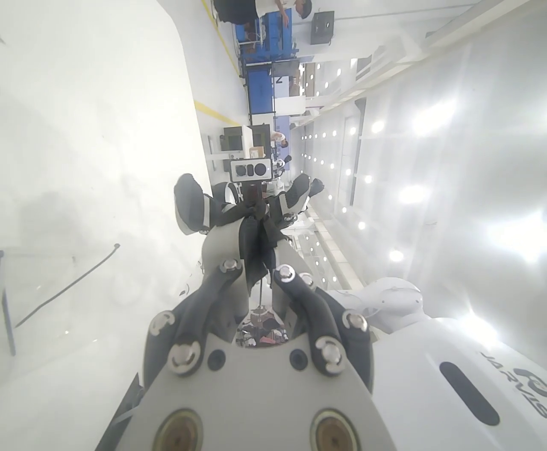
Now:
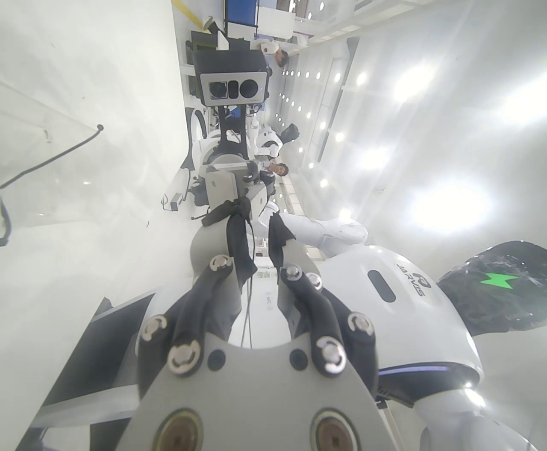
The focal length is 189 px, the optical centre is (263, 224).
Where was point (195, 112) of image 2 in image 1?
[229, 184]
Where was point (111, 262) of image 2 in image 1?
[127, 368]
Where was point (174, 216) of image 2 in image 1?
hidden
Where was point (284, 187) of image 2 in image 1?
[319, 235]
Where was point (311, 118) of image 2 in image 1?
[335, 167]
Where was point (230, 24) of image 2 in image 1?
[253, 116]
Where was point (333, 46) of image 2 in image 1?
[343, 109]
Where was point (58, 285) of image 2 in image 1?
[62, 417]
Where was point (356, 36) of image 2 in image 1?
[363, 97]
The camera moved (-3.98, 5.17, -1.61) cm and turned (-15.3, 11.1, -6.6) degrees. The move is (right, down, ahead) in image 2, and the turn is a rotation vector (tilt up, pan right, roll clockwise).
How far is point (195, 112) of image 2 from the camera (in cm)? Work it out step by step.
Same point in image 1: (229, 184)
Lens distortion: small
With the camera's turn undone = (229, 184) rotated by (15.3, -11.1, 6.6) degrees = (192, 116)
Shift in y = 116 - 112 = 4 px, too small to triangulate
Depth by eye ≈ 208.2 cm
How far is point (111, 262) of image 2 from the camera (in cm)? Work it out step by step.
Same point in image 1: (127, 368)
Lens distortion: small
With the camera's turn undone = (127, 368) rotated by (15.3, -11.1, 6.6) degrees = (76, 299)
Shift in y = 299 - 262 = 37 px
Pixels from centre = 299 - 224 = 75 px
Depth = (focal length × move down - pixels from centre × move ahead) / shift = (189 × 5.17 - 75 × (-1.61)) / 37 = (977.13 - (-120.75)) / 37 = 1097.88 / 37 = 29.7 cm
